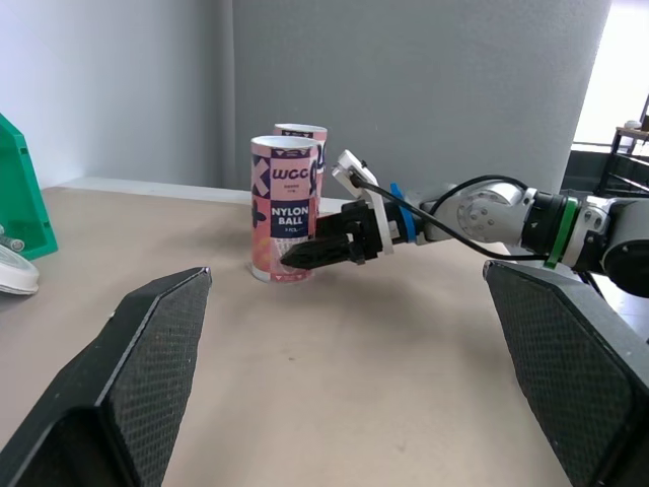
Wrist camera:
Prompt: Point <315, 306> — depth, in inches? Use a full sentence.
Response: The camera sees point <315, 306> at a depth of 15.5 in.

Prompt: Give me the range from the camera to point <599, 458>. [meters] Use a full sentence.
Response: Looking through the camera, point <599, 458> is about 0.062 m away.

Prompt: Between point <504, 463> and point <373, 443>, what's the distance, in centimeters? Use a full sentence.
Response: distance from point <504, 463> to point <373, 443> is roughly 7.9 cm

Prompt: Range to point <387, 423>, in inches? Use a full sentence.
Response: The camera sees point <387, 423> at a depth of 10.3 in.

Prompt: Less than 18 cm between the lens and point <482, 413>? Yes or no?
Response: no

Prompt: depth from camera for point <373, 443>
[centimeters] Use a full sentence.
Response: The depth of point <373, 443> is 24.7 cm.

